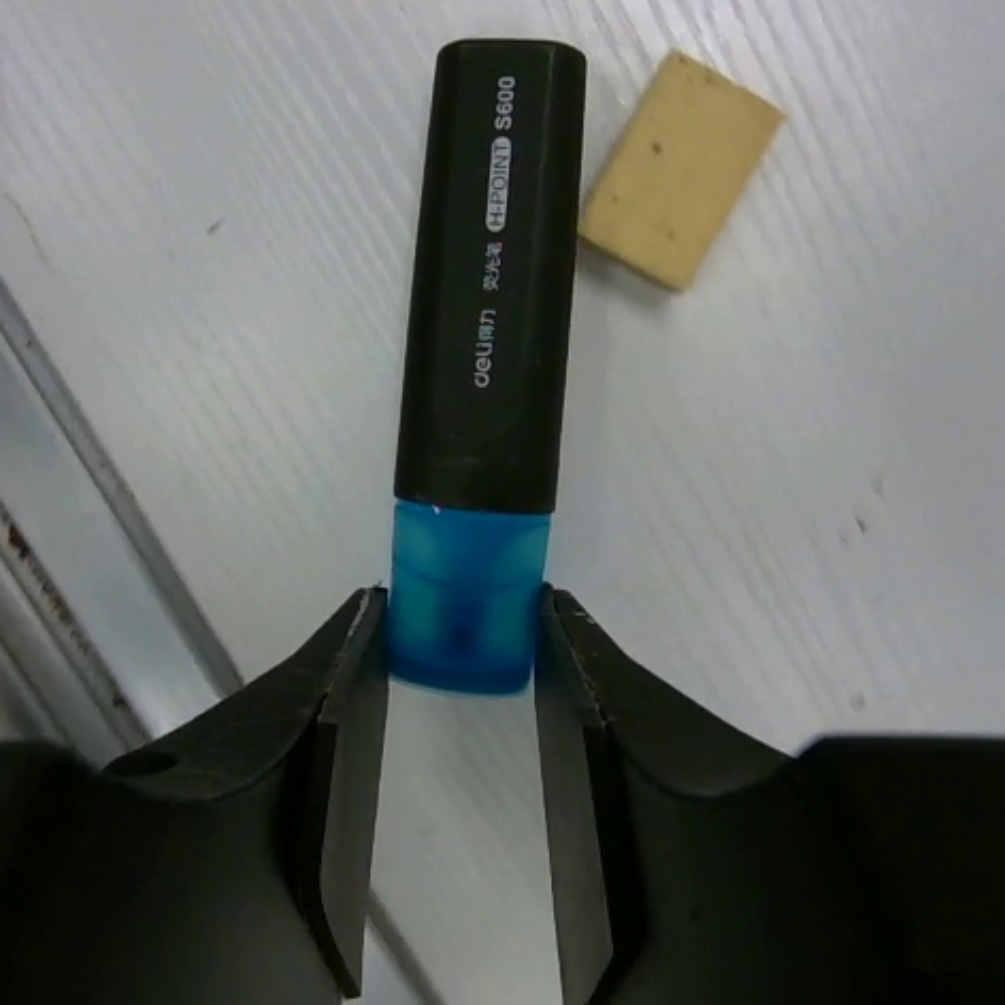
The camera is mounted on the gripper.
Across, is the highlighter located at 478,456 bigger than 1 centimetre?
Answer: Yes
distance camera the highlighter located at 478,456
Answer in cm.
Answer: Roughly 13.3 centimetres
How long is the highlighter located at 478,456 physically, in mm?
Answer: Roughly 102 millimetres
